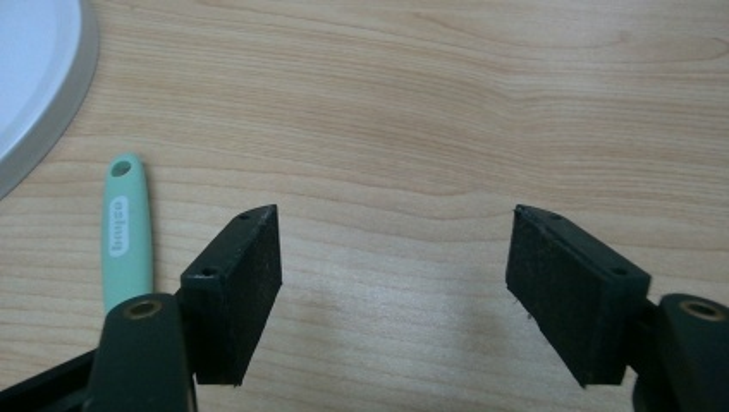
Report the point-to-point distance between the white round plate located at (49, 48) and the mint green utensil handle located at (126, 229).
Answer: 11.0cm
